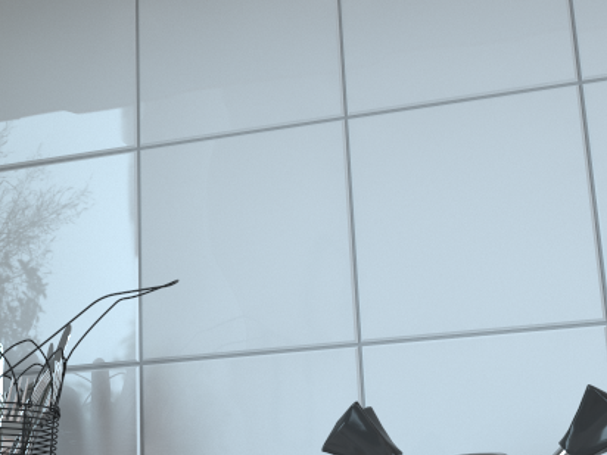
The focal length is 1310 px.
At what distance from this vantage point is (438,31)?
1064 millimetres

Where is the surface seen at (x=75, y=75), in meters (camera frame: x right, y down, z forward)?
(-0.21, -0.14, 1.16)

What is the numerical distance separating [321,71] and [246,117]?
0.07 metres

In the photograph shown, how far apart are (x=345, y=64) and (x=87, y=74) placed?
240mm

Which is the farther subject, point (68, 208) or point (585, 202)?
point (68, 208)

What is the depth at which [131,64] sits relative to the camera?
3.76ft

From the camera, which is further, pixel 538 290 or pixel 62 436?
pixel 62 436

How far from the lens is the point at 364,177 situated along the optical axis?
1.06 meters

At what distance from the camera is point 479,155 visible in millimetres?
1029

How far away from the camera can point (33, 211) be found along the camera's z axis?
1.14m

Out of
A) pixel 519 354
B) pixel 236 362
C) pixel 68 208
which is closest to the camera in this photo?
pixel 519 354

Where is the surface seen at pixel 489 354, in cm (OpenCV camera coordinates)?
(14, 9, 99)

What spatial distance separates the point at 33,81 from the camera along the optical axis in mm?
1173

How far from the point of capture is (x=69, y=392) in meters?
1.09

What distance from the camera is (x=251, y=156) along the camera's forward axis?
42.9 inches

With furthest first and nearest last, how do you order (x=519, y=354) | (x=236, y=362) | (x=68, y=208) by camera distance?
(x=68, y=208) > (x=236, y=362) > (x=519, y=354)

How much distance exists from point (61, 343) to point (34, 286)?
0.12 meters

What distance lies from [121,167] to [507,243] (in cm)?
34

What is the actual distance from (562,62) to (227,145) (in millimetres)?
280

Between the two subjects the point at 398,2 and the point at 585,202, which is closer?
the point at 585,202

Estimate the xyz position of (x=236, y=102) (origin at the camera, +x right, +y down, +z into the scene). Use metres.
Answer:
(-0.06, -0.11, 1.10)

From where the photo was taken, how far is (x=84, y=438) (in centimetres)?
108

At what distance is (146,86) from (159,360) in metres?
0.24
